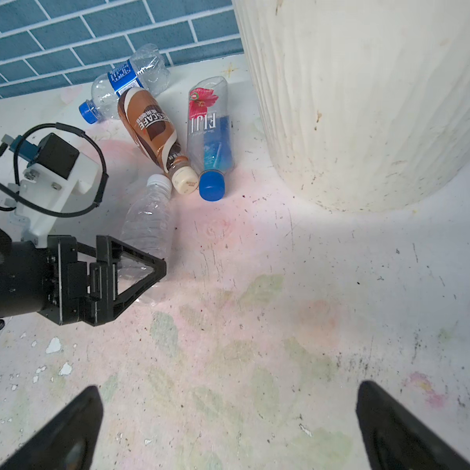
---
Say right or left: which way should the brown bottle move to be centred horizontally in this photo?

right

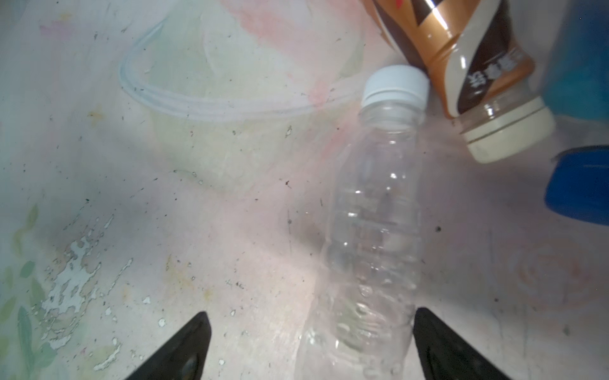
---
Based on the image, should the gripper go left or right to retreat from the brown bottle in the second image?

left

